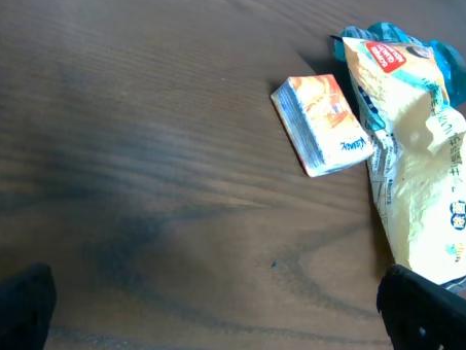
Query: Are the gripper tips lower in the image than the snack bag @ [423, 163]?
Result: yes
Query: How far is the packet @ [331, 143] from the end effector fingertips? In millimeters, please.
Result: approximately 169 mm
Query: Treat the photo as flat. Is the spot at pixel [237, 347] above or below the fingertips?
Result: below
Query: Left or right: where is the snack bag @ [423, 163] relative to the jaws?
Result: right
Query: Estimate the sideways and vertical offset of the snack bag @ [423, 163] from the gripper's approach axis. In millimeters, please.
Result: 153 mm right, 33 mm down
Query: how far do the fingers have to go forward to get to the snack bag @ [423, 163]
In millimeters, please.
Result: approximately 148 mm
